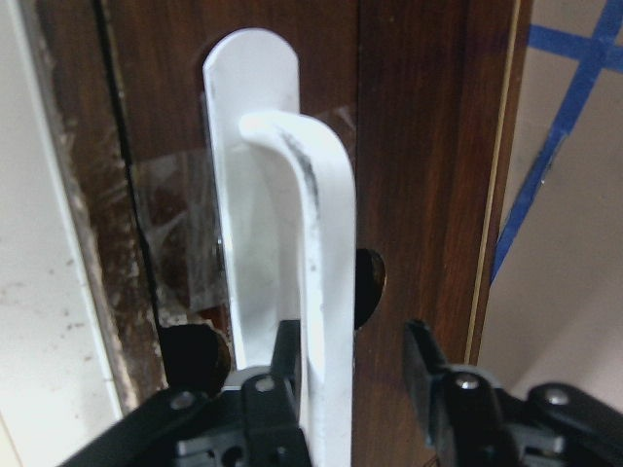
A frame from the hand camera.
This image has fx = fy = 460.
Given pixel (155, 89) and pixel (276, 304), return the one farther from the camera.
1: pixel (276, 304) 2: pixel (155, 89)
Answer: 1
Which has more distance from the camera: pixel (271, 21) or pixel (581, 360)?
1: pixel (581, 360) 2: pixel (271, 21)
Answer: 1
Need depth of pixel (438, 75) from the camera.
1: 2.6 inches 2: 4.3 inches 3: 1.6 inches 4: 7.2 inches
Answer: 4
Estimate the distance from the camera to pixel (42, 198).
1: 1.4 inches 2: 2.1 inches 3: 4.2 inches 4: 2.9 inches
Answer: 3
How far is pixel (351, 265) from me, looking through this camera?
1: 1.7 inches 2: 2.9 inches 3: 4.9 inches 4: 1.0 inches
Answer: 3
Measure the straight-line distance from pixel (42, 198) to pixel (581, 360).
1: 21.5 inches 2: 45.9 inches 3: 98.0 inches 4: 10.1 inches
Answer: 4
If I drew a straight line from pixel (271, 21) to pixel (351, 265), how long would it be?
1: 5.6 inches 2: 3.9 inches 3: 2.8 inches
Answer: 3
